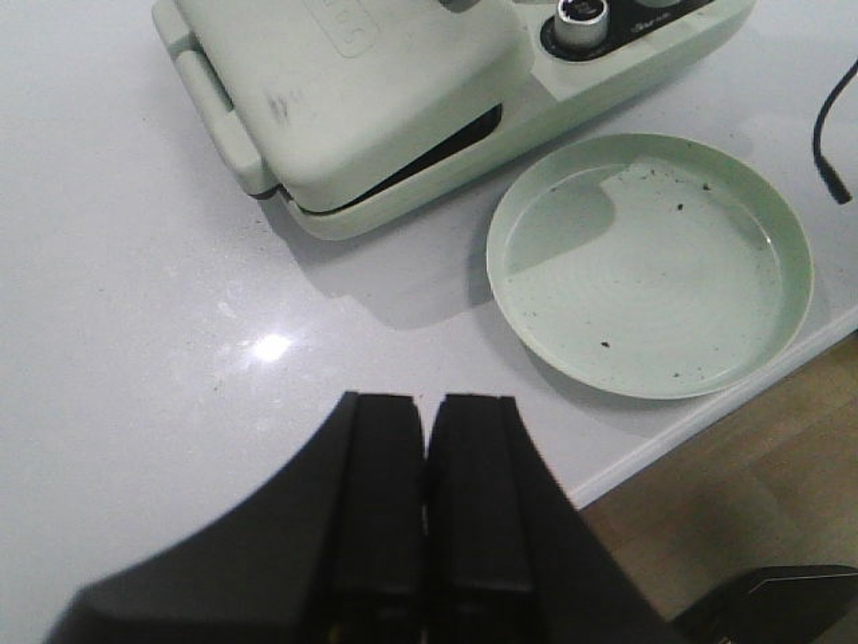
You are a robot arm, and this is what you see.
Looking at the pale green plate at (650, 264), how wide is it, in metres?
0.182 m
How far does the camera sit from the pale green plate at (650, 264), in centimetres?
40.2 cm
